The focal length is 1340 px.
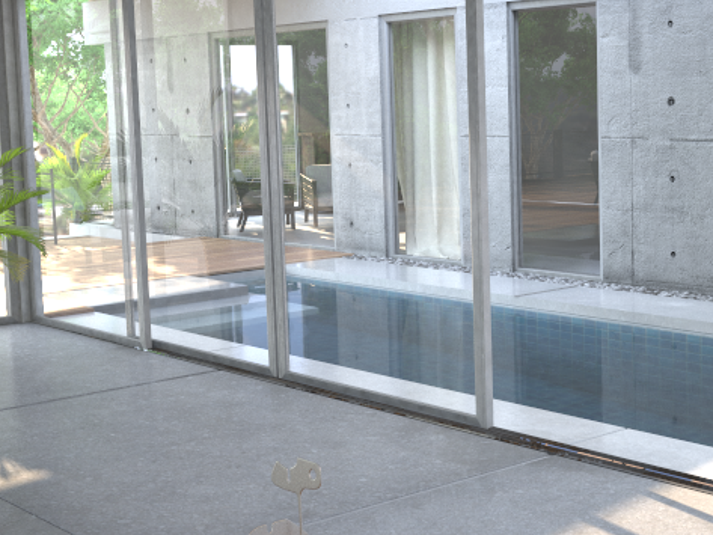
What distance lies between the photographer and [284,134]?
7848mm

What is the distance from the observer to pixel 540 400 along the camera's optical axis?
24.9 feet

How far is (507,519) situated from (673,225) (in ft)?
19.7

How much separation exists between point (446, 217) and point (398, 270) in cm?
50

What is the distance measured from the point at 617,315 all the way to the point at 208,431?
13.9 ft

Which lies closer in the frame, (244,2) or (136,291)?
(244,2)

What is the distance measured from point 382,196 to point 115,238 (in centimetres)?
290

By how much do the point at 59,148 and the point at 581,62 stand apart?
4512 millimetres

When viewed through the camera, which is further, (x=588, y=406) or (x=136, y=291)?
(x=136, y=291)

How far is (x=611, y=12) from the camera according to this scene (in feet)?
36.4

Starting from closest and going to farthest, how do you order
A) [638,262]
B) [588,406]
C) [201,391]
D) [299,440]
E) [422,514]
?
[422,514], [299,440], [588,406], [201,391], [638,262]

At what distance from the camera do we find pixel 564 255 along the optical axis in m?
11.9

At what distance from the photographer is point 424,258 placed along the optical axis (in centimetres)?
697

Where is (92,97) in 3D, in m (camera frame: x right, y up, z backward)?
(-1.86, 1.20, -9.49)

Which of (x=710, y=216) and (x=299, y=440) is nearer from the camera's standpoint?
(x=299, y=440)

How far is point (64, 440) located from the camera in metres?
6.86

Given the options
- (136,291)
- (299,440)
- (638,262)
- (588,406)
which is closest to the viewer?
(299,440)

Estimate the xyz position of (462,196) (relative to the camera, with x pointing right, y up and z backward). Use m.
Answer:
(0.53, 0.36, -6.69)

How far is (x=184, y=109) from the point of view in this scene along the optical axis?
8.70 meters

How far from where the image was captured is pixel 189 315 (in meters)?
8.93

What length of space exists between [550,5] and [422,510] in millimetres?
7146

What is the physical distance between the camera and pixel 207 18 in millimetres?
8368

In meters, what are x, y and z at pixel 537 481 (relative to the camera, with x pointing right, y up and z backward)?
(0.79, -0.93, -5.81)
